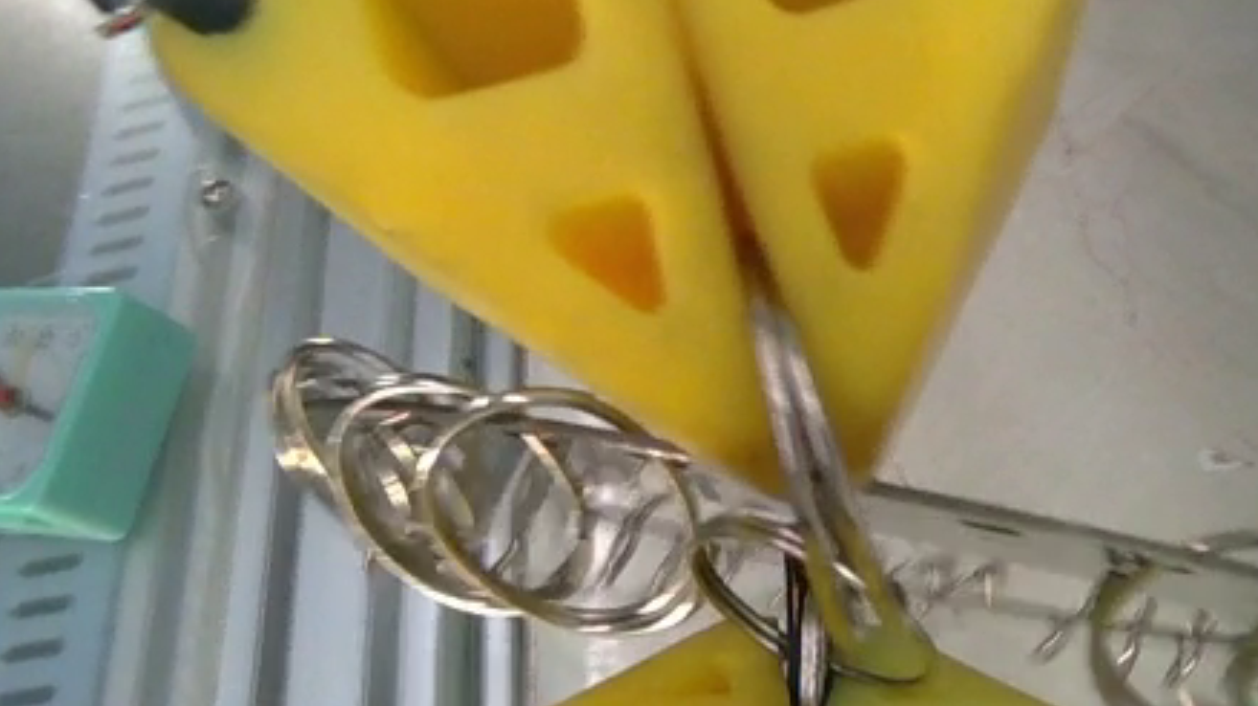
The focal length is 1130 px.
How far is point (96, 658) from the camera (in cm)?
28.0
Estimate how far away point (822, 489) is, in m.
0.063
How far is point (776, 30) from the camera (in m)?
0.057
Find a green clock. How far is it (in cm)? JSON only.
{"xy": [38, 394], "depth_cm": 28.5}
